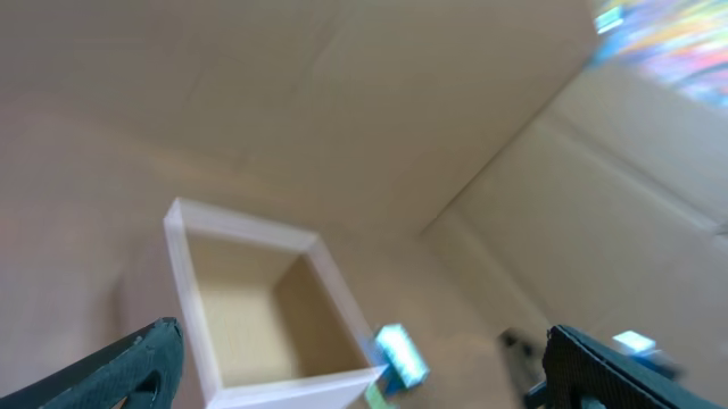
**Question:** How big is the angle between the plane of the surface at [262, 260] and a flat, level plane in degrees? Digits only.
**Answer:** 84

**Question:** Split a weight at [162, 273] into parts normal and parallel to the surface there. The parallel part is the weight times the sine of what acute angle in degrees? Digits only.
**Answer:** 86

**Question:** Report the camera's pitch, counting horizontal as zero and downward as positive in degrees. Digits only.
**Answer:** 17

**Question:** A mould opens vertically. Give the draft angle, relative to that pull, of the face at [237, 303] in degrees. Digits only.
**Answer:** 89

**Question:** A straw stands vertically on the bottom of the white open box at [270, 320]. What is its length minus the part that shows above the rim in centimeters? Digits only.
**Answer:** 10.2

